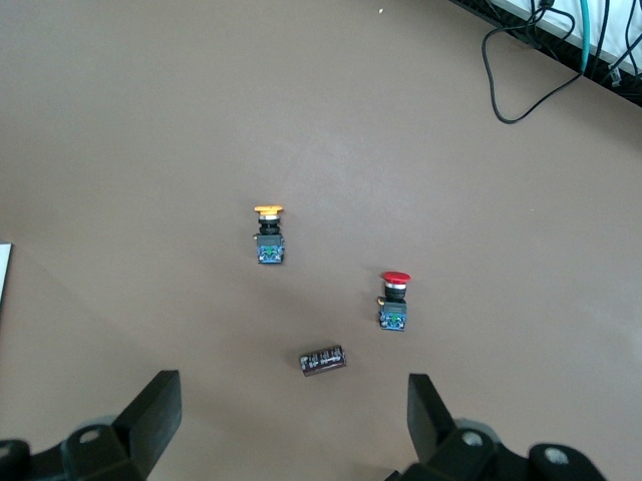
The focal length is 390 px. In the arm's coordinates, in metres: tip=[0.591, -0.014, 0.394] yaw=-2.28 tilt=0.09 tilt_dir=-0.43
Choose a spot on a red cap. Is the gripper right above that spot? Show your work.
Red cap: pixel (393, 278)
Going straight down, the gripper lands at: (320, 275)
Offset right in the image ≈ 0.102 m
Offset up in the image ≈ -0.004 m
Image right, in the arm's axes = (cos(yaw), sin(yaw)) = (cos(-2.28), sin(-2.28)) = (-0.651, -0.759)
Image up, in the arm's axes = (-sin(yaw), cos(yaw)) = (0.759, -0.651)
Move = offset right · image right + offset up · image up = 0.102 · (-0.651, -0.759) + (-0.004) · (0.759, -0.651) = (-0.069, -0.075) m
Goal = tip + move = (0.591, -0.014) + (-0.069, -0.075) = (0.522, -0.089) m
Length of the move = √((-0.069)² + (-0.075)²) = 0.102 m
Lined up (within 0.02 m)? 0.102 ≥ 0.02, so no
